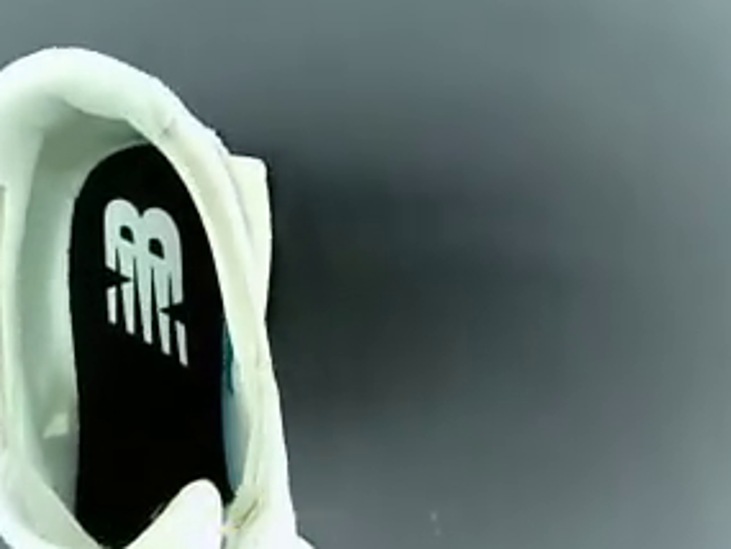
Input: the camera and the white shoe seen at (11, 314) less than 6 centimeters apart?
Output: no
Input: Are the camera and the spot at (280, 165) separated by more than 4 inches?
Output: yes
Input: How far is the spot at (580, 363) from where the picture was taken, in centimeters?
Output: 24.1 centimeters
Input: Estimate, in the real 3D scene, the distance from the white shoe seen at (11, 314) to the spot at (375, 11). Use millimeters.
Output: 209 millimeters
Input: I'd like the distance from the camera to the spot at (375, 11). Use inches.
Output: 9.6 inches
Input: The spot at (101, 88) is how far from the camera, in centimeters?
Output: 11.8 centimeters
